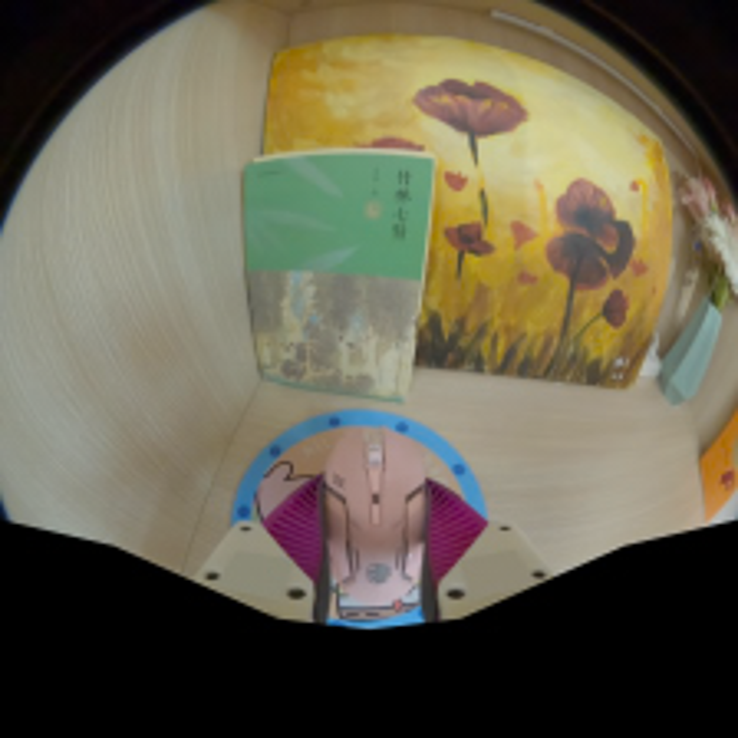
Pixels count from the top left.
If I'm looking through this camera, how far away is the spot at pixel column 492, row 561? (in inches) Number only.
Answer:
2.9
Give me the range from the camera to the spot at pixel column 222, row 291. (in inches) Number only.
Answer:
8.9
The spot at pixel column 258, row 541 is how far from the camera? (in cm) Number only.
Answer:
8.7
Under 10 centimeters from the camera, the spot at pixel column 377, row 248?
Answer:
nope
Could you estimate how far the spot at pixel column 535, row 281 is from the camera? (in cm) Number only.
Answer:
24.8
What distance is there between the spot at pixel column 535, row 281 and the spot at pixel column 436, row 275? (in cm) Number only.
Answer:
10.4
